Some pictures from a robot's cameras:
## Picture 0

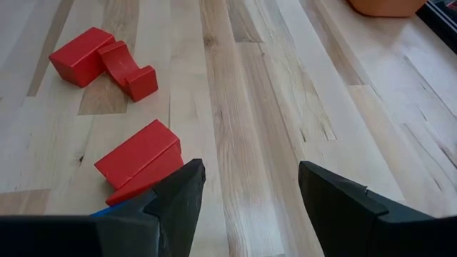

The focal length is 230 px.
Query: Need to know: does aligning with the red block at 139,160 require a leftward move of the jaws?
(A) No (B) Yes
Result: (B) Yes
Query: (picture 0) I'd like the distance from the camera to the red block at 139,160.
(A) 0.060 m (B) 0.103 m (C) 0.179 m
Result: (C) 0.179 m
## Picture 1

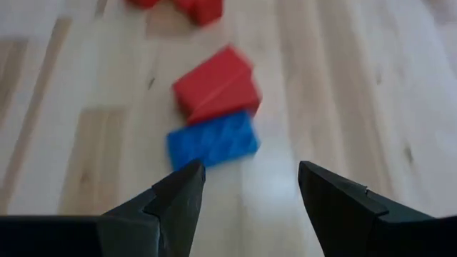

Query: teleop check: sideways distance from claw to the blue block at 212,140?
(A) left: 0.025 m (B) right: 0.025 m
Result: (A) left: 0.025 m
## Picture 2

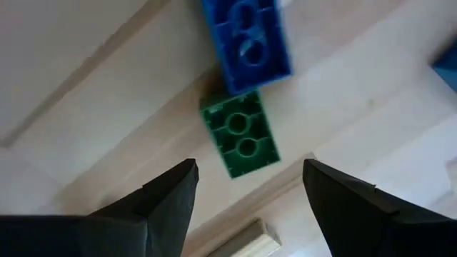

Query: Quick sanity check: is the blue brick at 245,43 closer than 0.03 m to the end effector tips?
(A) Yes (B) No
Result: (B) No
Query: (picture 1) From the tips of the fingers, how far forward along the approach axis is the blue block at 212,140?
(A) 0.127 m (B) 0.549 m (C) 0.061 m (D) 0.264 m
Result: (C) 0.061 m
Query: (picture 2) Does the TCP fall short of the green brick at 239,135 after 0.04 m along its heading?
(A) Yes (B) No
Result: (B) No
